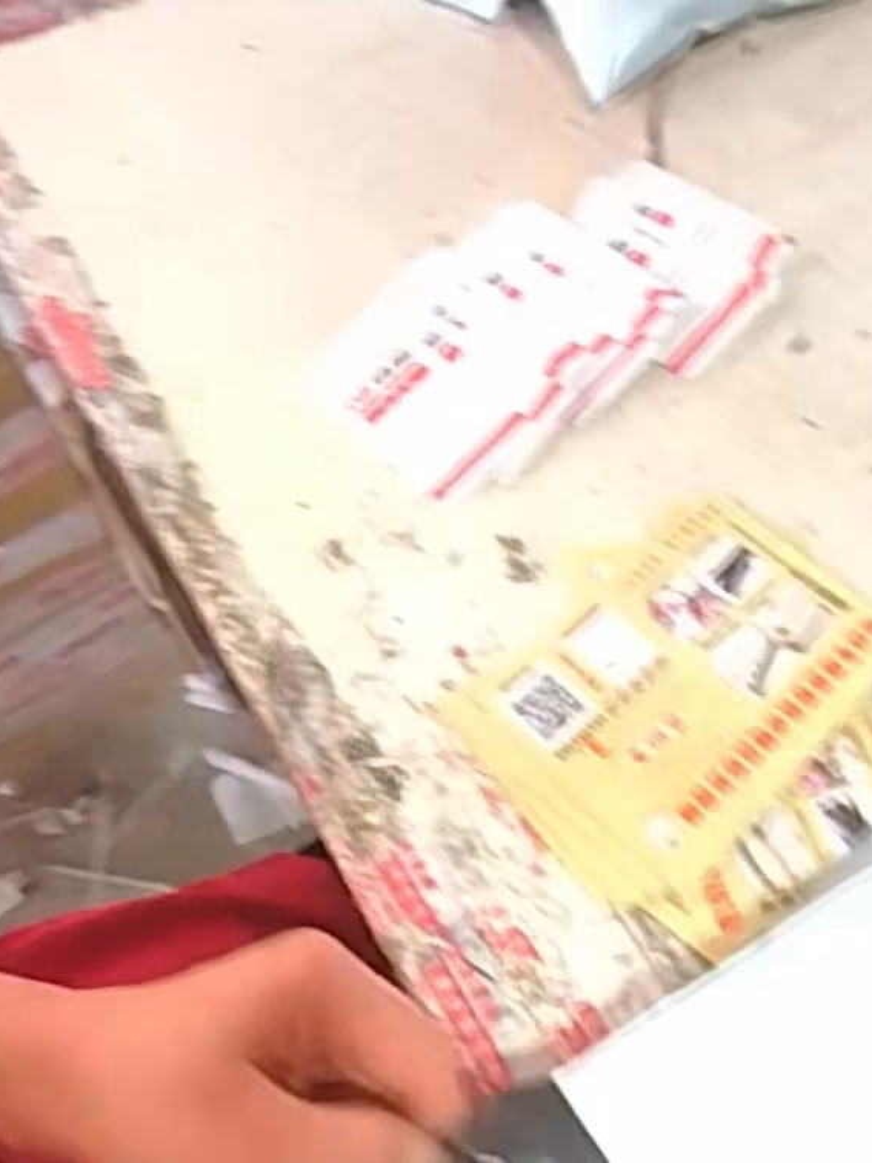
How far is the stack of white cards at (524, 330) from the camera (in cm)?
53.7
